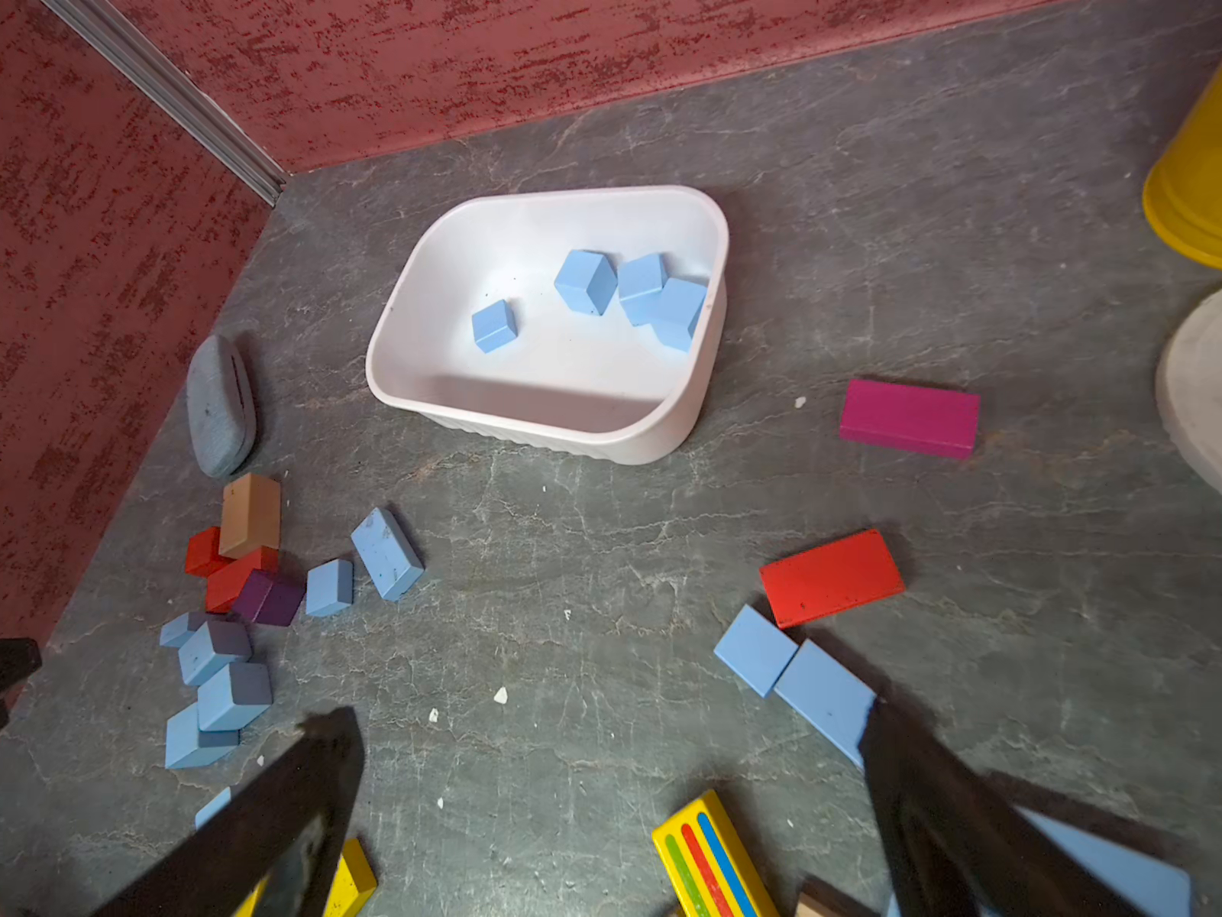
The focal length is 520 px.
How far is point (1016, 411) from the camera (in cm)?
26.1
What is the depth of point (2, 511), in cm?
51.9
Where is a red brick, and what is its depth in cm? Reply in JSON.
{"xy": [830, 575], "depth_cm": 25.1}
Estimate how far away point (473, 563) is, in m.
0.348
